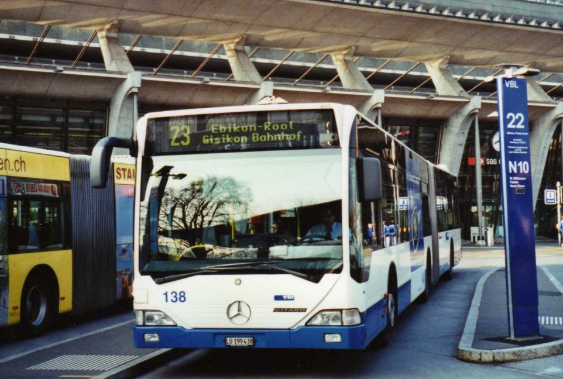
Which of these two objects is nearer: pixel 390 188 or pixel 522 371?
pixel 522 371

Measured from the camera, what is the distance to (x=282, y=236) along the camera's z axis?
23.2 feet

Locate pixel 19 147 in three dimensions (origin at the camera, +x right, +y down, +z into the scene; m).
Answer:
(-3.74, -0.60, 10.45)

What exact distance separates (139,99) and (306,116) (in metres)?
26.5

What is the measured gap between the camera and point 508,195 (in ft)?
28.7

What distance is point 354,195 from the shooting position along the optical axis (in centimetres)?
728

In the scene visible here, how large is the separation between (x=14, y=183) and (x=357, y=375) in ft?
18.4

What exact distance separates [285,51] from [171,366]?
3177cm

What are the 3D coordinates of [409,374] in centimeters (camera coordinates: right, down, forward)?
(131, 189, 756)

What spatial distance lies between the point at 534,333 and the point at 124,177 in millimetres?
7739

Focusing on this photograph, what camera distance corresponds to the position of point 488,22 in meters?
37.5

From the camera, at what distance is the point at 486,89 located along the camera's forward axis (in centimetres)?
4782

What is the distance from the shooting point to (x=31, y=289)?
34.6 ft

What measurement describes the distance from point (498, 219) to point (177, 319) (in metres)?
44.9

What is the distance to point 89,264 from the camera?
1212 cm

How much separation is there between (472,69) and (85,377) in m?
40.2

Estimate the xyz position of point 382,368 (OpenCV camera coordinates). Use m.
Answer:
(1.08, 1.91, 7.91)

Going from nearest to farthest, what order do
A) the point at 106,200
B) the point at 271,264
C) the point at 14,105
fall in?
1. the point at 271,264
2. the point at 106,200
3. the point at 14,105

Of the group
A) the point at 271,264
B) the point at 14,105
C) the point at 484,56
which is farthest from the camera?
the point at 484,56

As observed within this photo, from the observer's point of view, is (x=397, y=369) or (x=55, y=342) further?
(x=55, y=342)

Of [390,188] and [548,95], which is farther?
[548,95]

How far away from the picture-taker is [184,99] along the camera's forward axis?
1328 inches

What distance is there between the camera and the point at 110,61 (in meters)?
30.7
